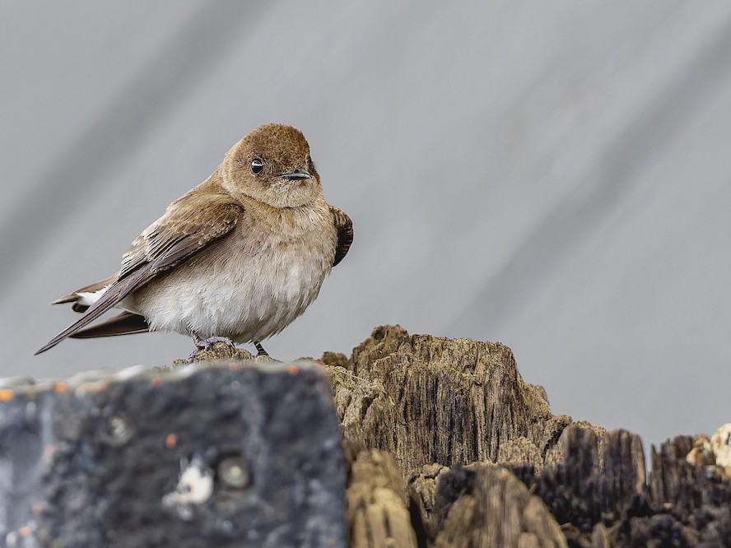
**Would you mind estimating how wide the bird is?**
5.5cm

